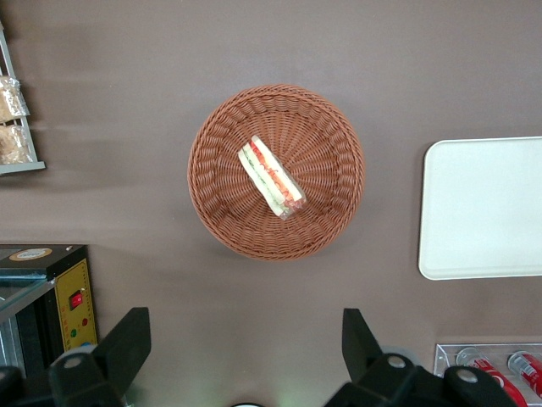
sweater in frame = No
depth of point (113,323) = 26 inches
basket position in the image = (329,148)
